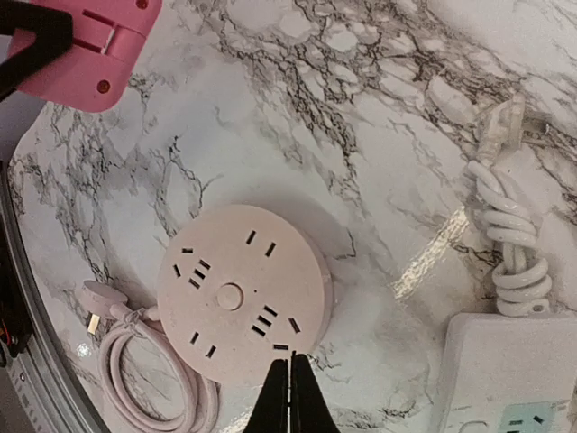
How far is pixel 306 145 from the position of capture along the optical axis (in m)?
0.195

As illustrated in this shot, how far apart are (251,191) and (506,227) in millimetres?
152

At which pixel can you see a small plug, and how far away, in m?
[97, 306], 0.183 m

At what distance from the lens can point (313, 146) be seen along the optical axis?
19.3cm

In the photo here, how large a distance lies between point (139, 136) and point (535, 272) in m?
0.291

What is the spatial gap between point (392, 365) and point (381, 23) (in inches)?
9.19

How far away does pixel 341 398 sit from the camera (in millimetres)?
158

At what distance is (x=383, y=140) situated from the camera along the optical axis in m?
0.181

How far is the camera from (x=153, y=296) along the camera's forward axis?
207mm

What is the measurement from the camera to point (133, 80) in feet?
0.860

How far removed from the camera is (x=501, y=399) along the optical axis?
0.107 meters

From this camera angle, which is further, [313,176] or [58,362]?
[58,362]

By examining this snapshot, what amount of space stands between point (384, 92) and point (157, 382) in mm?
258

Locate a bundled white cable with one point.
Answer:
[509,244]

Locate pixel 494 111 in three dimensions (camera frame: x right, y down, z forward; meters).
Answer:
(0.126, -0.061, 0.147)

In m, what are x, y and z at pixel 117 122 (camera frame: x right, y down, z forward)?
(-0.153, -0.086, 0.256)

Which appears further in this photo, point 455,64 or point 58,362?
point 58,362

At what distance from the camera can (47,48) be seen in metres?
0.082

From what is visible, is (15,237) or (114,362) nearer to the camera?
(114,362)

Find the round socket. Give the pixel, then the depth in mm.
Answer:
(242, 308), 156 mm
